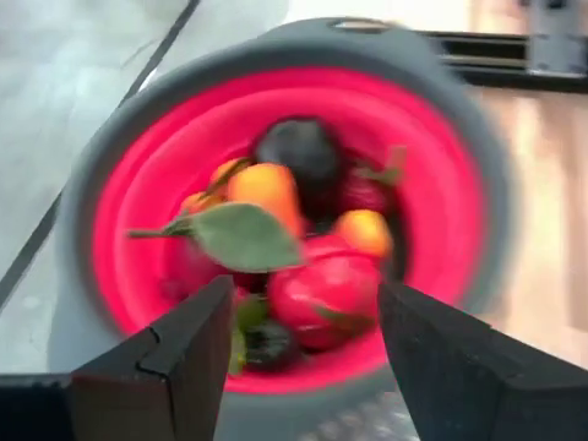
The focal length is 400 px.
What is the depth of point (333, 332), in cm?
17.2
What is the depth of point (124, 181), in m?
0.212
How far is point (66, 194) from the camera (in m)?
0.191
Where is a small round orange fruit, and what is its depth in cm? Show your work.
Position in the image: (360, 224)
Edge pixels: (337, 219), (391, 239)
Span in the image = sqrt((391 - 337)^2 + (239 - 219)^2) = 58 px
Actual span ≈ 3.0 cm
Depth = focal length * actual span / span in the image = 400 * 3.0 / 58 = 20.7 cm
